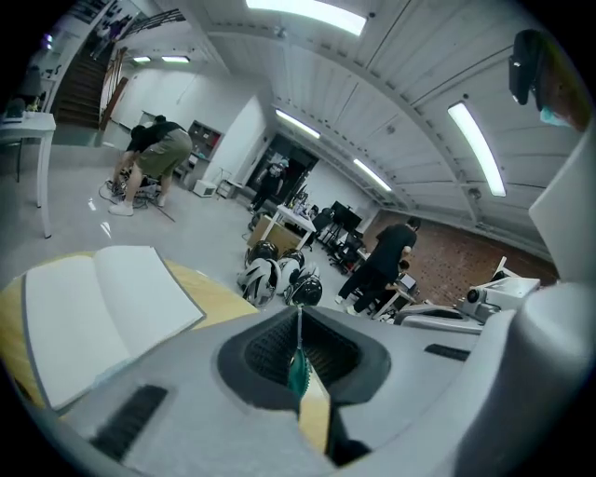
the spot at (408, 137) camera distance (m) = 1.7
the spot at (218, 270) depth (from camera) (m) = 1.3
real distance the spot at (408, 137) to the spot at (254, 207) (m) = 3.7
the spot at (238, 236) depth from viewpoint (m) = 2.2
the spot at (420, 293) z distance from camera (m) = 2.2
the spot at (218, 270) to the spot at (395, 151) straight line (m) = 3.7
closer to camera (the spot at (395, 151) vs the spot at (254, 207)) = spot at (395, 151)
